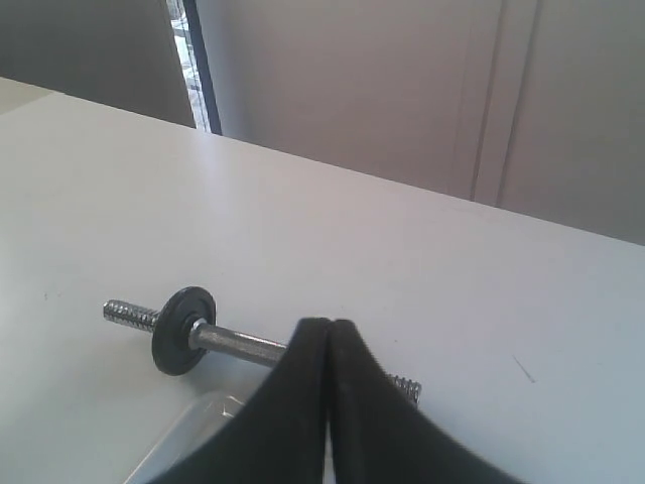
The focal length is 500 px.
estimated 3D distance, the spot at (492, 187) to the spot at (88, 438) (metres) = 1.0
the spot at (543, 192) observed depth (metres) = 1.1
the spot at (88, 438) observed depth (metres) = 0.5
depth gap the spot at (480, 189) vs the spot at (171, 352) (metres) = 0.7
